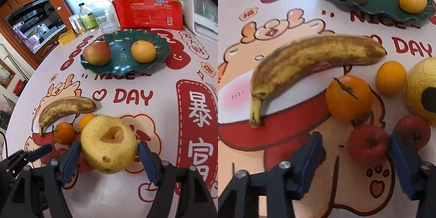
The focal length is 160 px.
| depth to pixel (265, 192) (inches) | 2.8 |
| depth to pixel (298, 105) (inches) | 5.8 |
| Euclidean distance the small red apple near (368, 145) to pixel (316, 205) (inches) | 2.8 |
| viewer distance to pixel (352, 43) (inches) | 5.5 |
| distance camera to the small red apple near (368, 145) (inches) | 4.2 |
